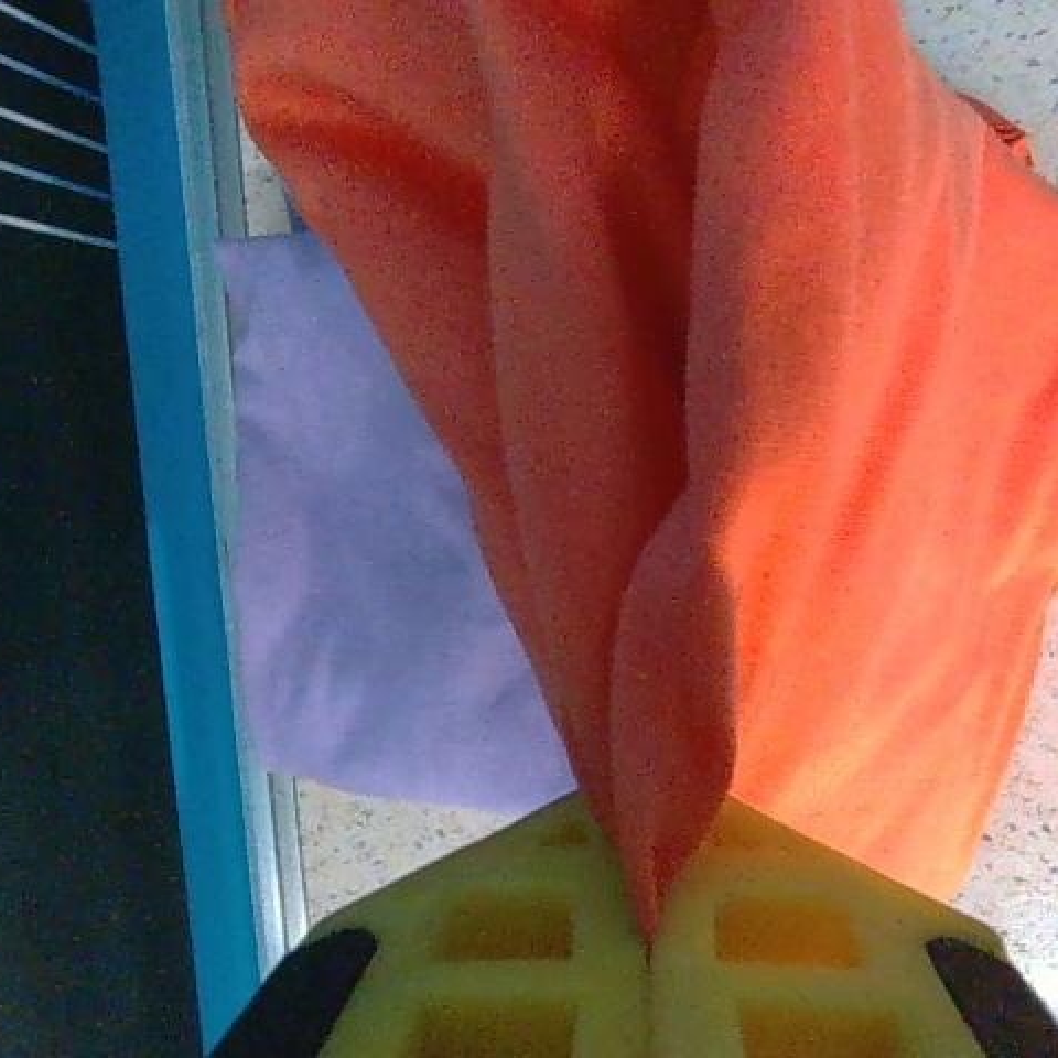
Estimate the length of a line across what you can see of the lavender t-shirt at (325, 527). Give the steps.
Real span ~ 18.9 cm
Edge pixels: (218, 247), (430, 803)
Span in pixels = sqrt((430 - 218)**2 + (803 - 247)**2) = 595 px
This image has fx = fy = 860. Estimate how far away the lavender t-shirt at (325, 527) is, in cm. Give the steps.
Depth = focal length * real span / span in pixels = 860 * 18.9 / 595 = 27.3 cm
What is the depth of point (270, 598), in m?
0.278
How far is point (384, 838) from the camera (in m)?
0.319
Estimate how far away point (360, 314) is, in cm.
25.4
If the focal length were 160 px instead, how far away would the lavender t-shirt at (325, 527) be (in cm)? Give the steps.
Depth = focal length * real span / span in pixels = 160 * 18.9 / 595 = 5.1 cm
